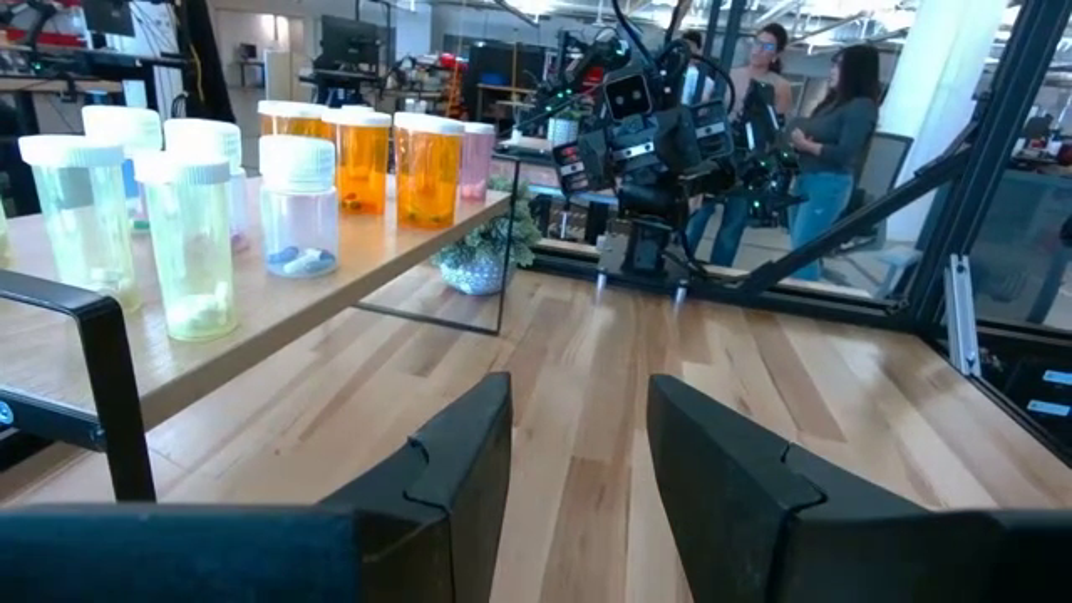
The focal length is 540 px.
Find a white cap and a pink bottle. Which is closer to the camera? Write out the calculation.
White cap: pixel (295, 156), depth ≈ 23.4 cm
Pink bottle: pixel (478, 144), depth ≈ 46.6 cm
Comparison: 23.4 < 46.6
Closer to the camera: white cap
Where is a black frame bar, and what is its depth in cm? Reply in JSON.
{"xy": [109, 432], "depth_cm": 15.5}
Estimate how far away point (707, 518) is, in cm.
7.9
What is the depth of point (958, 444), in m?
0.465
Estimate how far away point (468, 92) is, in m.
5.161
